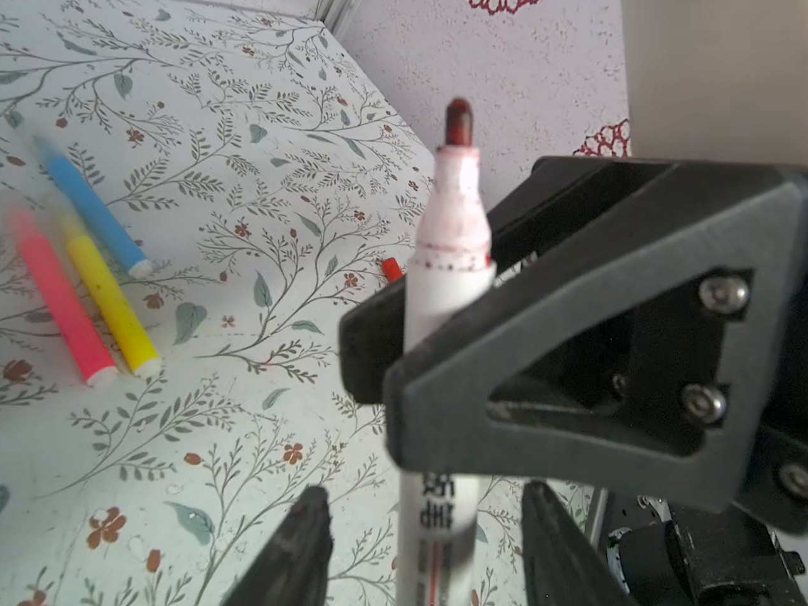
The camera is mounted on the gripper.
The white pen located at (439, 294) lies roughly 0.052 m from the fingertips.
